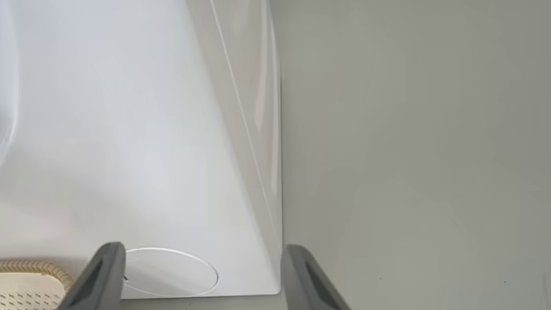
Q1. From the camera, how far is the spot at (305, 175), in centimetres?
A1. approx. 52.2 cm

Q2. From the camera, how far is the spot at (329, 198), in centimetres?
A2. approx. 49.4 cm

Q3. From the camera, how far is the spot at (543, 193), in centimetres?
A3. approx. 45.8 cm

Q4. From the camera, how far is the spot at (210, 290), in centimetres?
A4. approx. 38.2 cm

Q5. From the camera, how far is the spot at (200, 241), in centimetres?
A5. approx. 31.6 cm

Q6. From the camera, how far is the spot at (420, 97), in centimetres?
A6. approx. 58.3 cm

